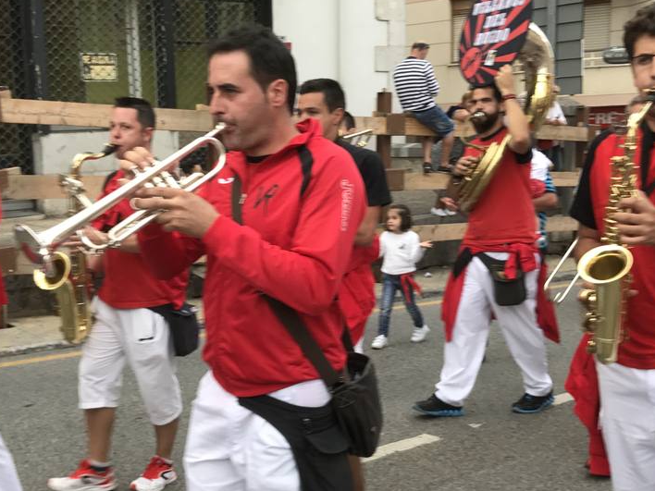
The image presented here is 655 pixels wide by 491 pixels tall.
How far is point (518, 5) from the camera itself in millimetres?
7379

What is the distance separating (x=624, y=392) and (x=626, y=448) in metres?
0.18

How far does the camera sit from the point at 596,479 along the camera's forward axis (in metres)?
4.69

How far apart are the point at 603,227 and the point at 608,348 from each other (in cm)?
46

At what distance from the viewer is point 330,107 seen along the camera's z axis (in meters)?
4.63

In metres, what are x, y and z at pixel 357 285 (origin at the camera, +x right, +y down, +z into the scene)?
(0.15, 0.20, 4.53)

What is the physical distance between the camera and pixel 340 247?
246 centimetres

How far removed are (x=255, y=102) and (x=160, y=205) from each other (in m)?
0.42

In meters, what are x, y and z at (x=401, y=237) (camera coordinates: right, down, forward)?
(0.69, -0.07, 8.32)

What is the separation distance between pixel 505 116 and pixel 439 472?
221 centimetres

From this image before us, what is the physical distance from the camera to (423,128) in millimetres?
12262

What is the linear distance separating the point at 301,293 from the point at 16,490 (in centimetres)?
197

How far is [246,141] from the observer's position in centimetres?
256

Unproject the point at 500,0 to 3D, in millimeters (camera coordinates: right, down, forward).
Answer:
(1450, -2065, 7676)

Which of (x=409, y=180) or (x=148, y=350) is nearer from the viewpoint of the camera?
(x=148, y=350)

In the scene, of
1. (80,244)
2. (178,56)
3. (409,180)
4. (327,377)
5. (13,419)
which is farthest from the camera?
(178,56)

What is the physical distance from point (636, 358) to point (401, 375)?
4.21m

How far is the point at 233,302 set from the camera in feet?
8.38

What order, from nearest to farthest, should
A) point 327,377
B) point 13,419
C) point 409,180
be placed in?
point 327,377
point 13,419
point 409,180

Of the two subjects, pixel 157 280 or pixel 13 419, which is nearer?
pixel 157 280

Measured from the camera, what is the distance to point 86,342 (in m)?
4.53

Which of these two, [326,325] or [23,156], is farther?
[23,156]

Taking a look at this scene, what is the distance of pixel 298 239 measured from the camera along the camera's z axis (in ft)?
8.02
